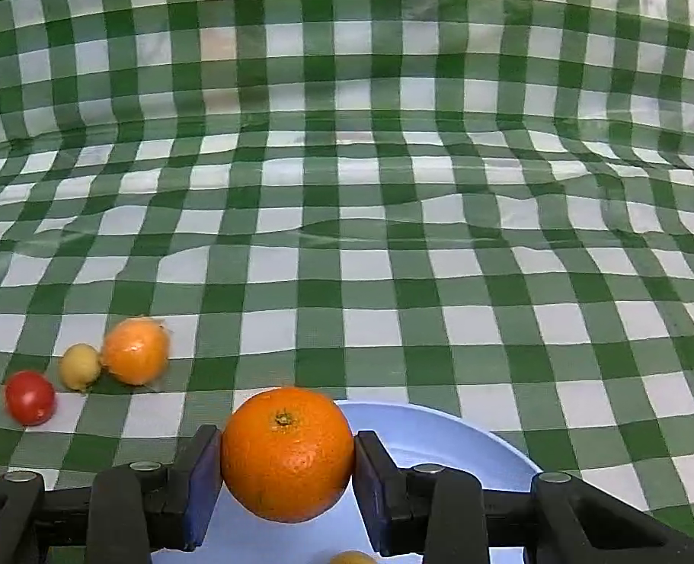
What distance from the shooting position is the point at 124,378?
30.1 centimetres

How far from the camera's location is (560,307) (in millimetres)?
360

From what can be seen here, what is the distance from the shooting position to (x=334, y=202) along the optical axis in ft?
1.441

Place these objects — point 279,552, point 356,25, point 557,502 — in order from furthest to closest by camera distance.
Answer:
point 356,25 → point 279,552 → point 557,502

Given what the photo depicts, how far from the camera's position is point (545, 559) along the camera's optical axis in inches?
2.98

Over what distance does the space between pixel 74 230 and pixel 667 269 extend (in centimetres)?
46.3

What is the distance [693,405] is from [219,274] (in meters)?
0.322

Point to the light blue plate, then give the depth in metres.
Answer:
(491, 454), 0.256 metres

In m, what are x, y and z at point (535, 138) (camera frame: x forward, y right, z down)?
(0.523, 0.186, -0.140)

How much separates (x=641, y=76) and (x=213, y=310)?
48.0 centimetres

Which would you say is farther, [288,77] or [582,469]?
[288,77]

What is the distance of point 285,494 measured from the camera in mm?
122

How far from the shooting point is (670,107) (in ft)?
1.707

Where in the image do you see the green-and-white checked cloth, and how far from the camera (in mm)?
[369, 270], 383 mm

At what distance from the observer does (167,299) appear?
1.180ft

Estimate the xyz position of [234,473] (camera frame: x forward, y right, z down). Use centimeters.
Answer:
(12.7, -2.6, 4.5)

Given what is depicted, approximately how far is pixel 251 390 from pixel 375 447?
19.3 centimetres

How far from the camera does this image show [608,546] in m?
0.076

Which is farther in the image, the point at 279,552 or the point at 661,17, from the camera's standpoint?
the point at 661,17
